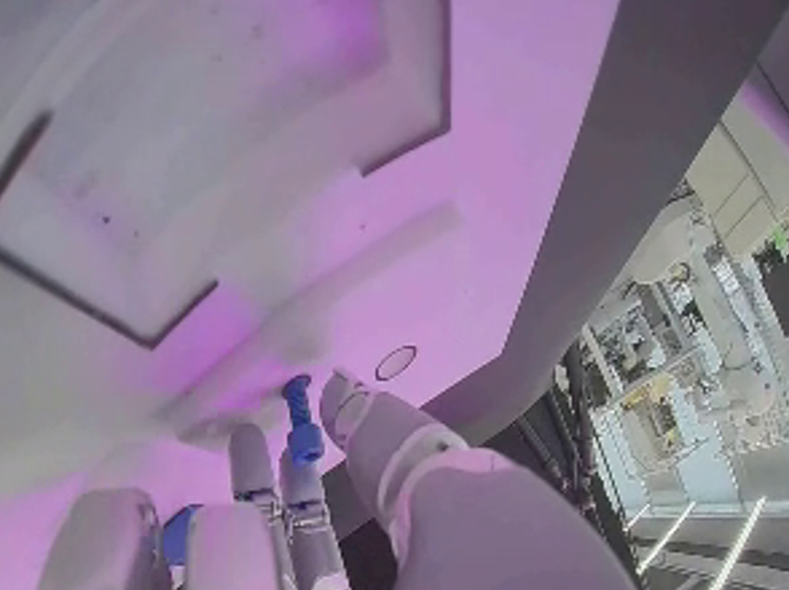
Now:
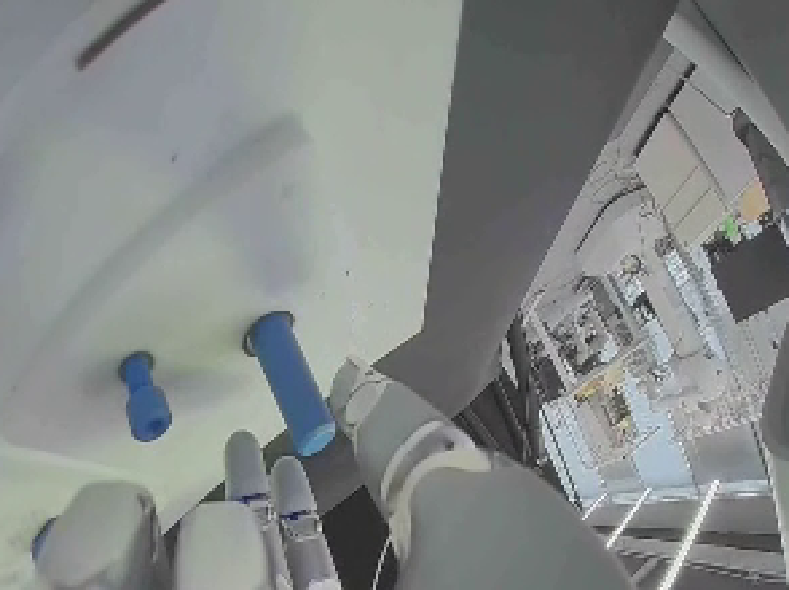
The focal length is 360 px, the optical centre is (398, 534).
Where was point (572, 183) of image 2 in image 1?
[644, 224]
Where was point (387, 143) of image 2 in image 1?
[513, 207]
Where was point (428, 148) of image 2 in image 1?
[540, 210]
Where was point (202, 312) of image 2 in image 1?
[348, 339]
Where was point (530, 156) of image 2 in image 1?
[614, 208]
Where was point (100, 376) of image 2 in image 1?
[254, 388]
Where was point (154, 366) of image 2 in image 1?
[299, 381]
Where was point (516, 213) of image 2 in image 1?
[595, 253]
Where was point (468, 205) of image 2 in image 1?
[560, 250]
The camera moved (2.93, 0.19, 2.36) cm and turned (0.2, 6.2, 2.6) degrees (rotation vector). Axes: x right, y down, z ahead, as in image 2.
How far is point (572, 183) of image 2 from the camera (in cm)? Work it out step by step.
In image 1: (644, 224)
Lens distortion: too large to triangulate
Estimated depth ≈ 17.2 cm
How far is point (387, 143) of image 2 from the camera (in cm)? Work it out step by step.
In image 1: (513, 207)
Lens distortion: too large to triangulate
Estimated depth ≈ 8.9 cm
